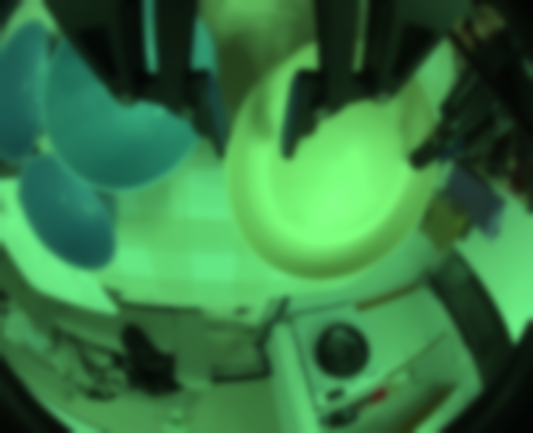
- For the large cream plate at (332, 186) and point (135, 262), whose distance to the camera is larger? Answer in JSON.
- {"estimate": "point (135, 262)"}
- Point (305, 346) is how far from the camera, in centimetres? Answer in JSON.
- {"estimate_cm": 131.5}
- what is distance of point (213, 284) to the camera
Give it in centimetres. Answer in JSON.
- {"estimate_cm": 40.4}
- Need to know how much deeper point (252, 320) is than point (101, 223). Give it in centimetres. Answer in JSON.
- {"estimate_cm": 126.9}
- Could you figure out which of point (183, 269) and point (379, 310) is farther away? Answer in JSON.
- {"estimate": "point (379, 310)"}
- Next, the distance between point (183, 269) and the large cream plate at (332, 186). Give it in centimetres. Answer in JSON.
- {"estimate_cm": 32.3}
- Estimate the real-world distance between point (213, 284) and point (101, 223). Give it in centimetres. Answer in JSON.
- {"estimate_cm": 25.6}
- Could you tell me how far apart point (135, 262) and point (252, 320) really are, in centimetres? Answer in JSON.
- {"estimate_cm": 147.8}
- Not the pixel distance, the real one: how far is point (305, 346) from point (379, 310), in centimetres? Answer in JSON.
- {"estimate_cm": 105.1}
